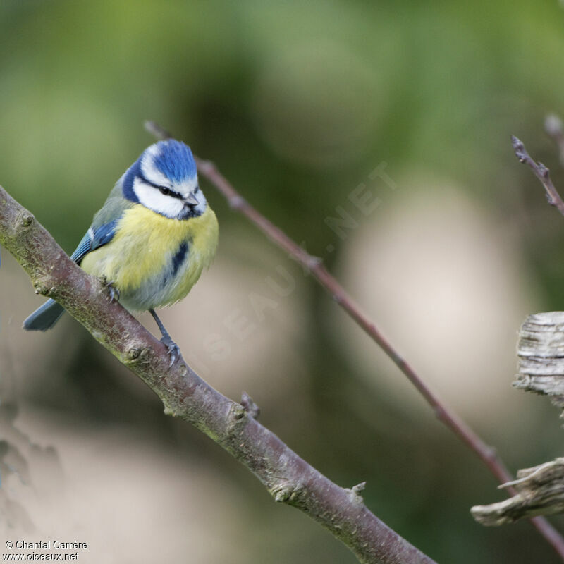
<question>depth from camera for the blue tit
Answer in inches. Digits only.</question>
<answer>17.9</answer>
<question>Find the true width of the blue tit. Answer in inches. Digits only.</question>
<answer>1.9</answer>
